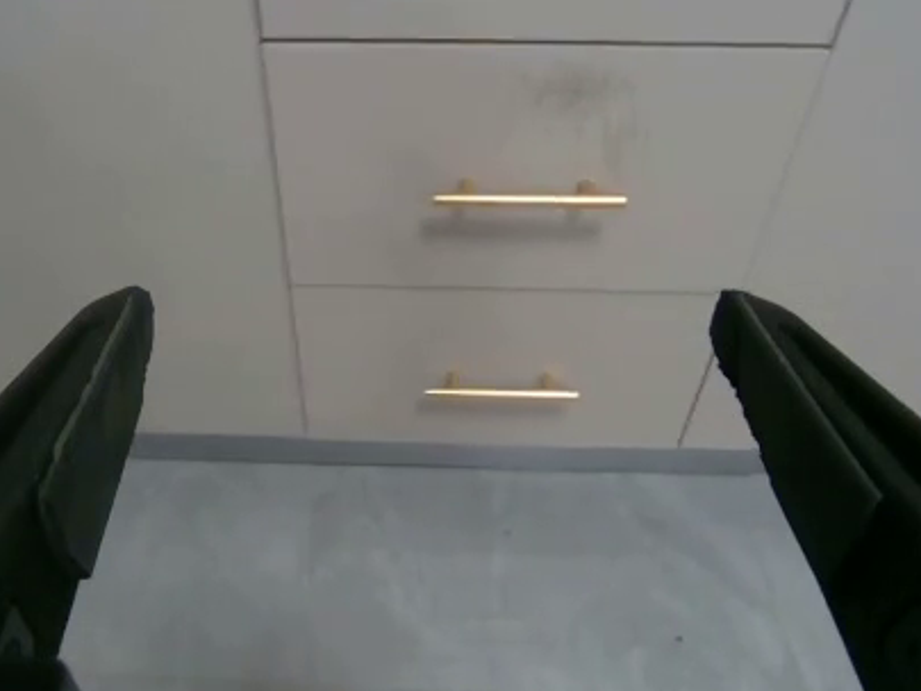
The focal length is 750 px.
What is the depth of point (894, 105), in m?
0.574
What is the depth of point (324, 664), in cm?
72.2
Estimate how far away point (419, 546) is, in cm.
82.1
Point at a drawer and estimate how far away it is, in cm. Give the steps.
Position in the image: (667, 123)
Endpoints: (278, 162), (781, 171)
Size in the image = sqrt((781 - 278)^2 + (171 - 162)^2) = 503 px
Real size ≈ 41.7 cm
Depth = focal length * real size / size in the image = 750 * 41.7 / 503 = 62.2 cm
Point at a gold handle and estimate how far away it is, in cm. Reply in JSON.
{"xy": [465, 196], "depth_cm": 63.1}
